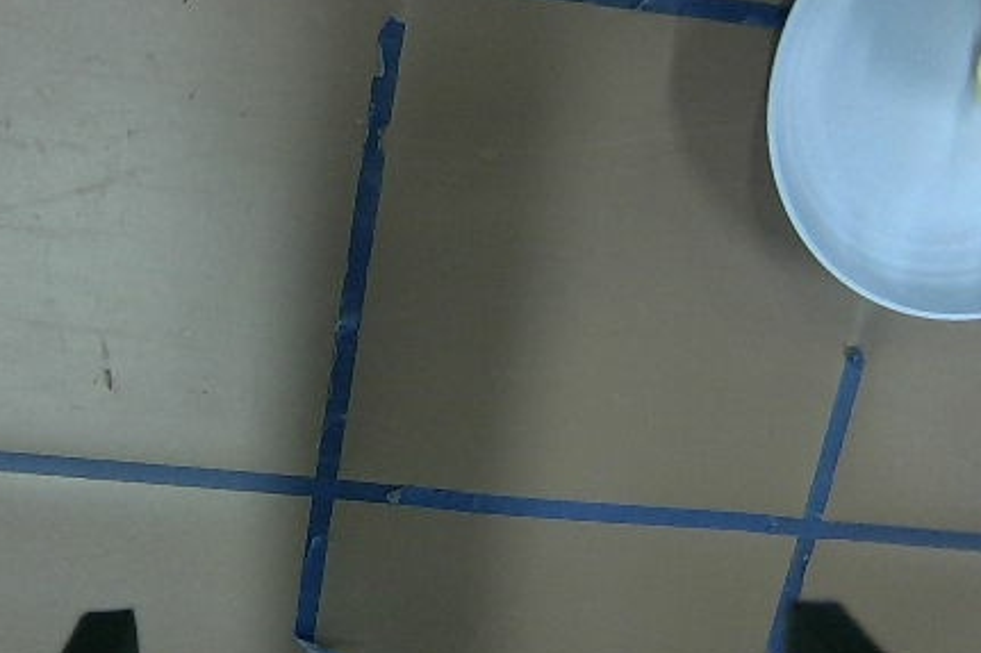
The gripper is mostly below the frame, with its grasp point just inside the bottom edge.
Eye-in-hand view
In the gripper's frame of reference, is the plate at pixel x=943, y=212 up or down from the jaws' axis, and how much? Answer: Up: 4.1 cm
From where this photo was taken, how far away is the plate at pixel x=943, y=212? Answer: 47.6 cm
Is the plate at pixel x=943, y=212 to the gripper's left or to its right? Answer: Right
